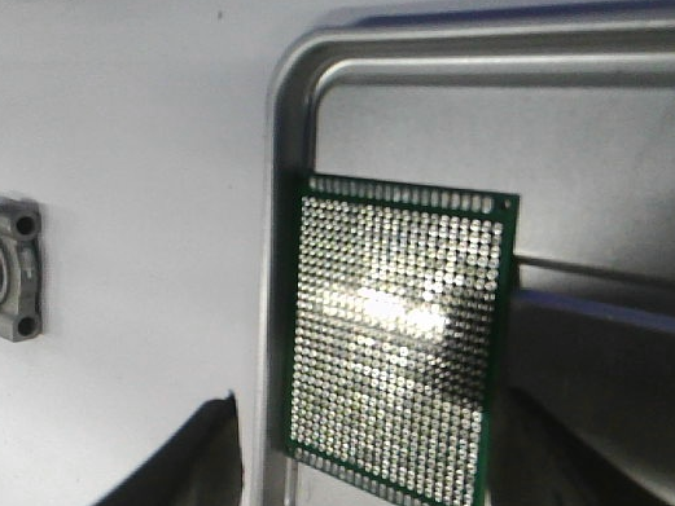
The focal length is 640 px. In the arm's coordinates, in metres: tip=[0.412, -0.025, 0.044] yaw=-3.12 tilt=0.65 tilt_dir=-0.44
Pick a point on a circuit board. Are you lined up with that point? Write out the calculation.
Circuit board: pixel (394, 361)
Spot straight below the gripper: (455, 393)
Offset right in the image: about -0.017 m
Offset up in the image: about 0.005 m
Image right, in the arm's axes = (cos(yaw), sin(yaw)) = (cos(-3.12), sin(-3.12)) = (-1.000, -0.022)
Image up, in the arm's axes = (-sin(yaw), cos(yaw)) = (0.022, -1.000)
Move = offset right * image right + offset up * image up = -0.017 * (-1.000, -0.022) + 0.005 * (0.022, -1.000) = (0.017, -0.005) m
New position = tip + move = (0.412, -0.025) + (0.017, -0.005) = (0.429, -0.030) m
Length of the move = sqrt(0.017^2 + (-0.005)^2) = 0.018 m
Lined up (within 0.02 m)? 0.018 < 0.02, so yes
